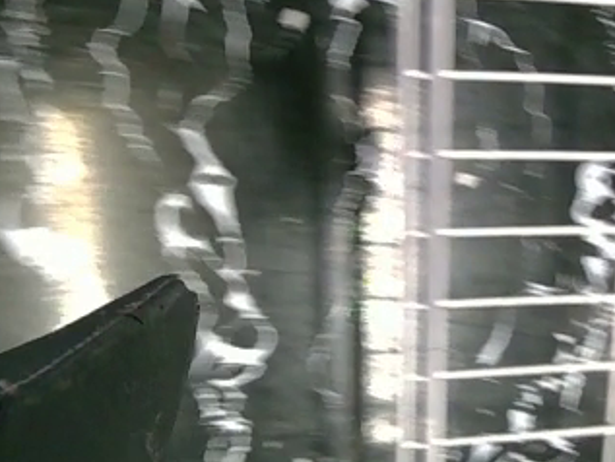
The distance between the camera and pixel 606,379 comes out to 32.0 cm.
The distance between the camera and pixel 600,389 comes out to 32.0 cm.
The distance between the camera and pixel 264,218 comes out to 29.3 cm.
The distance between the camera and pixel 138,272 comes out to 29.4 cm.
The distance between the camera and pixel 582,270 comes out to 30.8 cm.
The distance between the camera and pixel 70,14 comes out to 27.2 cm.
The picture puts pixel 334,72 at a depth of 28.3 cm.
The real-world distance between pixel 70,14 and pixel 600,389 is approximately 25.9 cm.
